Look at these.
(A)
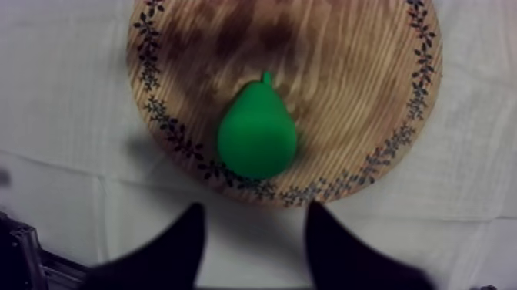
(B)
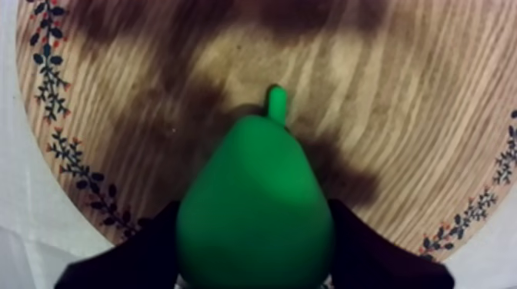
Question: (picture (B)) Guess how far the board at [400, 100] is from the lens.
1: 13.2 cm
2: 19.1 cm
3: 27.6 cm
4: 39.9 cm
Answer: 1

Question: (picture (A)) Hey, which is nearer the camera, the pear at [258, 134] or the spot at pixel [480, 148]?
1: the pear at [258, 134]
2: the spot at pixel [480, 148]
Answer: 1

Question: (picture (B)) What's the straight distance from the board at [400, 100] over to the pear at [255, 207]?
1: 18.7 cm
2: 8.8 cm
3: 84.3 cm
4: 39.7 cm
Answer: 2

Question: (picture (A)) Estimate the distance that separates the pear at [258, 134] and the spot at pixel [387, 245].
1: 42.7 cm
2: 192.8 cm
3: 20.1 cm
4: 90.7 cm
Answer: 3

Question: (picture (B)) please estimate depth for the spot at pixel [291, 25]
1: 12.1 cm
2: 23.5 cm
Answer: 1

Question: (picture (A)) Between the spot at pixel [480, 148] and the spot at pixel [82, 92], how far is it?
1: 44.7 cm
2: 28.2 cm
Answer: 1

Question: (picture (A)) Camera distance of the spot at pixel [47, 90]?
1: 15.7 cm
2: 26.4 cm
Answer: 2

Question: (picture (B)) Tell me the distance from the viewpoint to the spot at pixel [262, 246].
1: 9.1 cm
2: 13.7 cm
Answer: 1

